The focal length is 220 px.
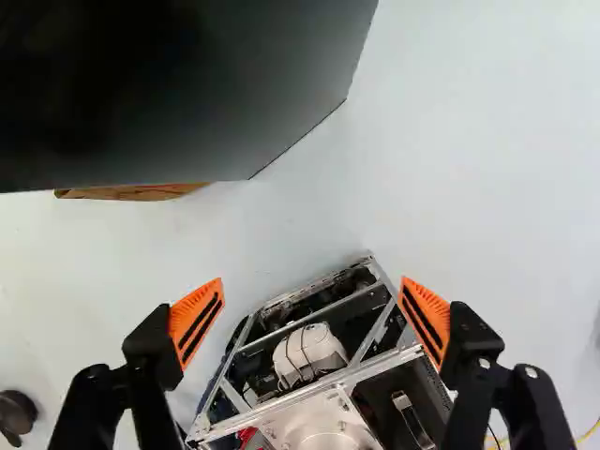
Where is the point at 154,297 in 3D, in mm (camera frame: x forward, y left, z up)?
(1007, 701, -286)

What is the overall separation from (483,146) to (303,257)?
785mm

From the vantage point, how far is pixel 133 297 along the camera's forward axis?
1013mm

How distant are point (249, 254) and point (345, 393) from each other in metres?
0.65

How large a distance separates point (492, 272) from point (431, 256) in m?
0.27

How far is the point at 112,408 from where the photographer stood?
4.13 inches

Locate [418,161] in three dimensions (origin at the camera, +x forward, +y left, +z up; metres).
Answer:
(0.825, -0.405, 0.269)

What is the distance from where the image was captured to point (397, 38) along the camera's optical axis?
741 mm

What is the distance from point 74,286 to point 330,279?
119.2 centimetres

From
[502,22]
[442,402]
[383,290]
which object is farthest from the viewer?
[502,22]

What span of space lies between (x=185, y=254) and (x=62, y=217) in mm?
565

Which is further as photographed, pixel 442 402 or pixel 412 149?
pixel 412 149

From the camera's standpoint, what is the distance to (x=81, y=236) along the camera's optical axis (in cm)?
95.8

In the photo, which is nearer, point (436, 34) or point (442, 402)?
point (442, 402)

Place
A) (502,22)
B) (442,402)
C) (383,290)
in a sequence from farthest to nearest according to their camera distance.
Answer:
(502,22), (383,290), (442,402)

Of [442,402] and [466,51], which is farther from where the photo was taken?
[466,51]

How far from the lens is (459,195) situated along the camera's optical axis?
0.85m

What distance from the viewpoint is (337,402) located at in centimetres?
40.4

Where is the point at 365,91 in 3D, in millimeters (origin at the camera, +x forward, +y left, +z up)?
(781, -197, 502)

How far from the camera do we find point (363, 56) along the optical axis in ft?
2.48

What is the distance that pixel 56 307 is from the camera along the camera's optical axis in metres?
1.06

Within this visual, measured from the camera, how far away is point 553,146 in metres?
0.80

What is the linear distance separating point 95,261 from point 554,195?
1.92 meters
